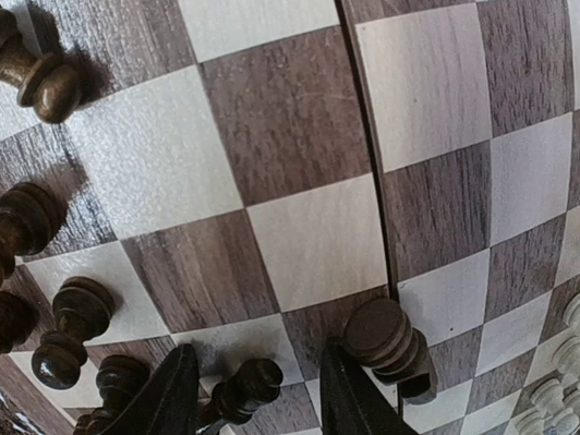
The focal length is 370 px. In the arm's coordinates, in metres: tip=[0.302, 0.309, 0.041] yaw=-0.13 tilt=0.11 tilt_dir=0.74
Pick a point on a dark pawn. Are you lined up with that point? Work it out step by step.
Dark pawn: pixel (83, 304)
Going straight down, the gripper lands at: (259, 363)
Error right in the picture ≈ -0.041 m
Error up in the picture ≈ 0.026 m
Picture right, in the arm's axes = (cos(yaw), sin(yaw)) = (cos(-0.13), sin(-0.13)) = (0.992, -0.130)
Picture up, in the arm's axes = (-sin(yaw), cos(yaw)) = (0.130, 0.992)
Move = error right · picture right + error up · picture up = -0.041 · (0.992, -0.130) + 0.026 · (0.130, 0.992) = (-0.037, 0.031) m
New position = tip + move = (0.302, 0.309) + (-0.037, 0.031) = (0.265, 0.340) m
Length of the move = √((-0.037)² + 0.031²) = 0.048 m
Lined up (within 0.02 m)? 0.048 ≥ 0.02, so no
